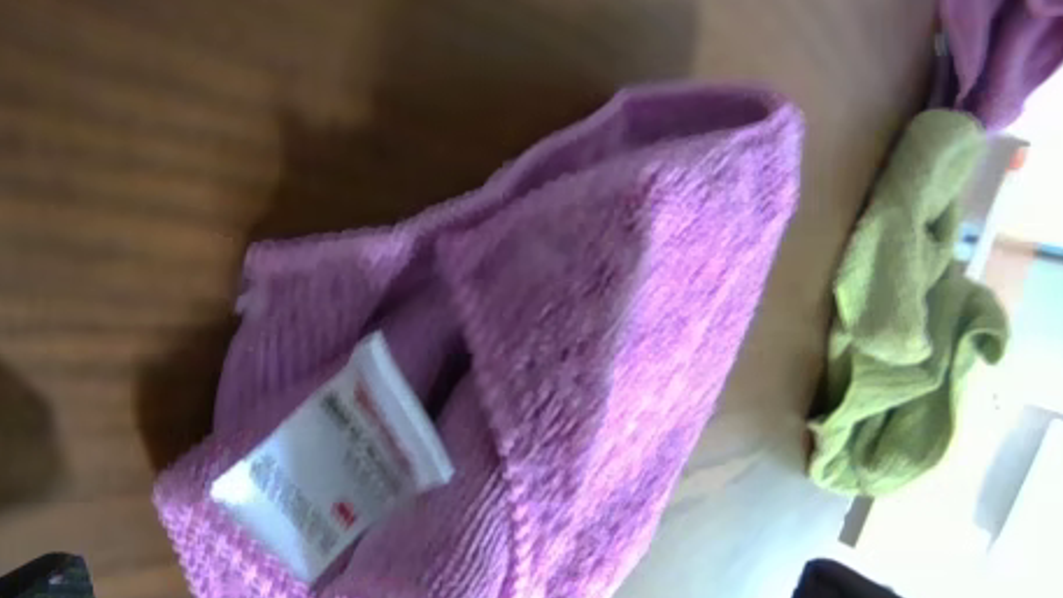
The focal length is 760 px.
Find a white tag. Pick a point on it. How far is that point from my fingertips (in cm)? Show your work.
Where the fingertips would meet: pixel (426, 594), depth ~ 9.5 cm
White tag: pixel (352, 454), depth ~ 10.8 cm
Ahead = object depth - fingertip depth = 10.8 - 9.5 = 1.3 cm
Right of the fingertips ~ -1.1 cm
Down from the fingertips ~ -1.6 cm
Total distance = sqrt(ahead**2 + right**2 + down**2) = sqrt(1.3**2 + (-1.1)**2 + (-1.6)**2) = 2.3 cm
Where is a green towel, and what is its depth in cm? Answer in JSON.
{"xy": [880, 445], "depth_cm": 52.4}
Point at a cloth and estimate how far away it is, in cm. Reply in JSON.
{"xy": [559, 294], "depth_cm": 11.4}
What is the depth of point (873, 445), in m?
0.528
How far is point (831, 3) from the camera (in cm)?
28.0
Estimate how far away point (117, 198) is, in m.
0.101
